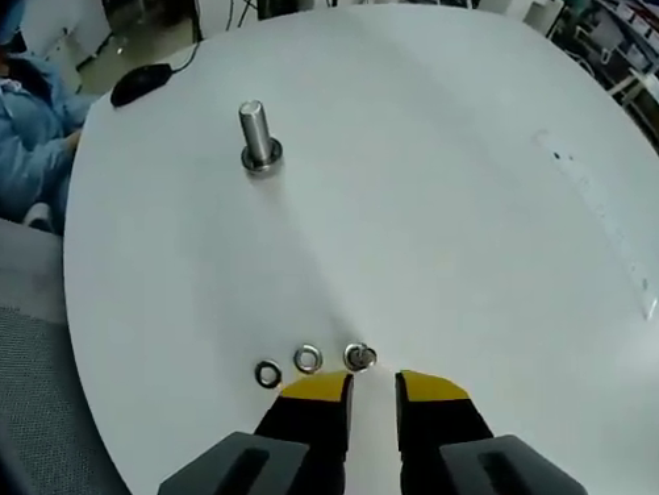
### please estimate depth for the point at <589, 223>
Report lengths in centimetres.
21.7 cm

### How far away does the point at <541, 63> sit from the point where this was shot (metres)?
0.375 m

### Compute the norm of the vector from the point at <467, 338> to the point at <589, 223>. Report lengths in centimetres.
22.6 cm

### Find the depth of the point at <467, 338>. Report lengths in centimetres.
17.7 cm

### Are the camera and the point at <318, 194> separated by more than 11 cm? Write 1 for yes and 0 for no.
1

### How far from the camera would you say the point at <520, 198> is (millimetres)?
226 mm

